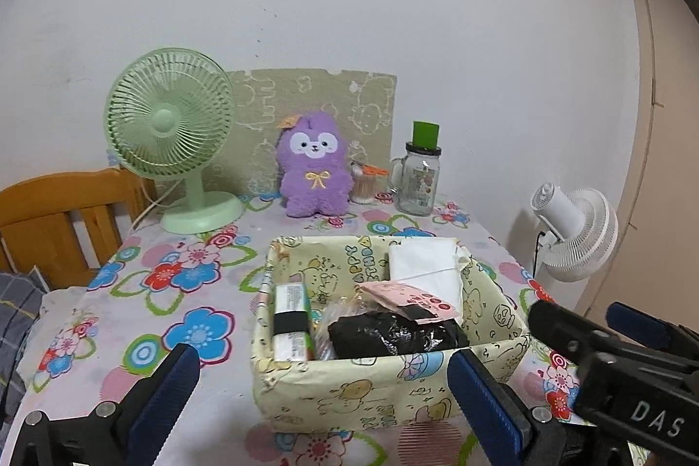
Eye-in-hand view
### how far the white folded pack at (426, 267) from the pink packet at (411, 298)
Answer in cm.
6.7

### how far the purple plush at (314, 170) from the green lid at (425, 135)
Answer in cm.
22.7

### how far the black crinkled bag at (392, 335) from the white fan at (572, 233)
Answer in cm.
76.4

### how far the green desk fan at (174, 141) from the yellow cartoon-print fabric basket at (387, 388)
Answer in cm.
42.7

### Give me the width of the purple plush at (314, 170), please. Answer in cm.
13.7

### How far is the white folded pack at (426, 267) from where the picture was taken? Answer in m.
0.265

